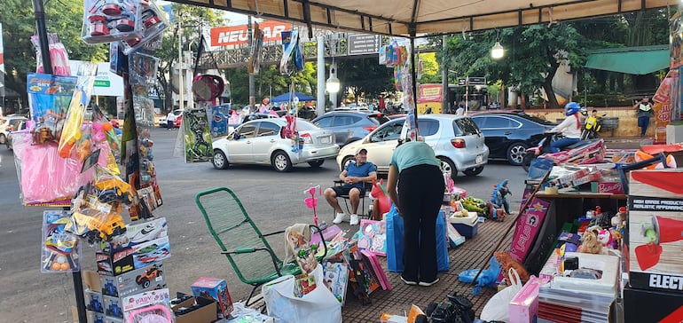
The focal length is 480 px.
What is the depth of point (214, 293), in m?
3.484
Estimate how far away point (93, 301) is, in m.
3.012
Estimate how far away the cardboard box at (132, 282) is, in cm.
291.0
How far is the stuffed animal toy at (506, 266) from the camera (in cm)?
414.1
